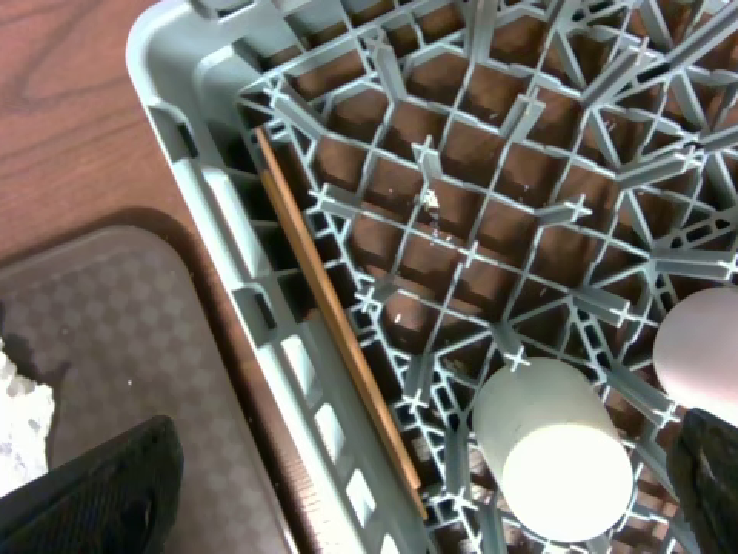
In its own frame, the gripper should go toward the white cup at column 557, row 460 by 6 centimetres right and 9 centimetres down.
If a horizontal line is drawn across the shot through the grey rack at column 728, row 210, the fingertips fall below it.
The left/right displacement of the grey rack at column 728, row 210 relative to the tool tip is 18 centimetres right.
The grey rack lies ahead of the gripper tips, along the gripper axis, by 22 centimetres.
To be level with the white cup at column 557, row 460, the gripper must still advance 9 centimetres.
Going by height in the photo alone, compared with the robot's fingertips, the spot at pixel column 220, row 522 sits lower.
